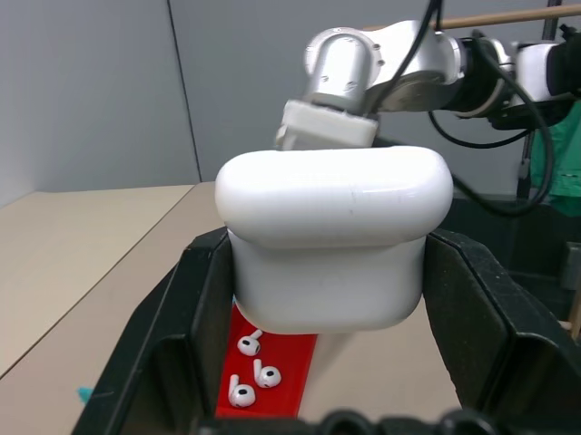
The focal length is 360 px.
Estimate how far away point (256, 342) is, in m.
0.29
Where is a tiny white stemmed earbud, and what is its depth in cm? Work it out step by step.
Location: (241, 394)
Opposite edges: (228, 390), (254, 392)
Apparent size = √((254 - 228)² + (392 - 390)²) = 26 px
Physical size ≈ 1.9 cm
Depth = focal length · physical size / apparent size = 360 · 1.9 / 26 = 26.3 cm
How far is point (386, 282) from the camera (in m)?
0.09
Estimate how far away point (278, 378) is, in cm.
26.5
